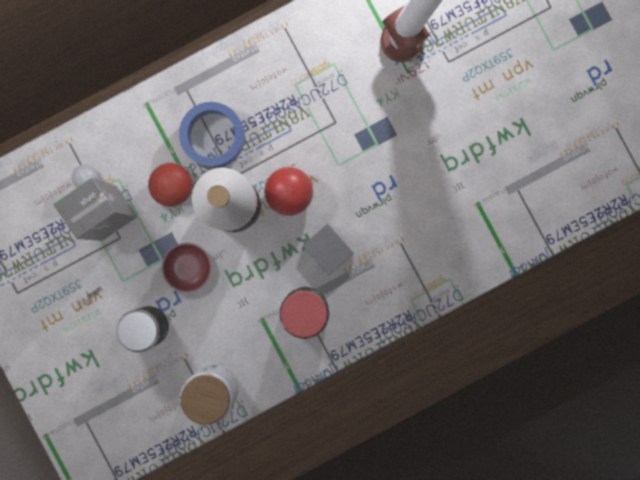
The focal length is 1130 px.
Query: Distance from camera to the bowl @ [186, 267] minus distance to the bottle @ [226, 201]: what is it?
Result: 0.31 m
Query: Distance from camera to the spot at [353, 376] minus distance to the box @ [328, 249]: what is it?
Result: 0.84 m
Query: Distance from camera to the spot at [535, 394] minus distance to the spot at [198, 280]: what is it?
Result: 0.34 m
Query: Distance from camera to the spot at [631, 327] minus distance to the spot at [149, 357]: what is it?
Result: 0.48 m
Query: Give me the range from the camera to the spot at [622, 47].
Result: 1.85 m
